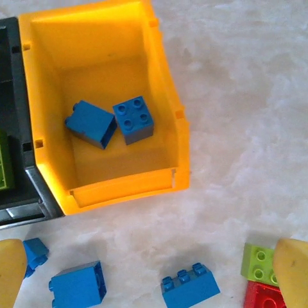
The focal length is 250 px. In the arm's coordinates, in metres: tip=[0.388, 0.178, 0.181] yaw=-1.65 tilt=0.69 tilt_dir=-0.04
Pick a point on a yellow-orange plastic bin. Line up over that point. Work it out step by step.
Yellow-orange plastic bin: at (164, 84)
Spot straight below the gripper: (154, 231)
Gap right in the image ~ 0.010 m
Gap up in the image ~ 0.122 m
Image right, in the arm's axes = (cos(yaw), sin(yaw)) = (cos(-1.65), sin(-1.65)) = (-0.079, -0.997)
Image up, in the arm's axes = (-sin(yaw), cos(yaw)) = (0.997, -0.079)
Move = gap right * image right + gap up * image up = 0.010 * (-0.079, -0.997) + 0.122 * (0.997, -0.079) = (0.121, -0.020) m
New position = tip + move = (0.388, 0.178) + (0.121, -0.020) = (0.509, 0.158) m
Length of the move = sqrt(0.121**2 + (-0.020)**2) = 0.123 m
Lined up to begin with (within 0.02 m)? 0.123 >= 0.02, so no
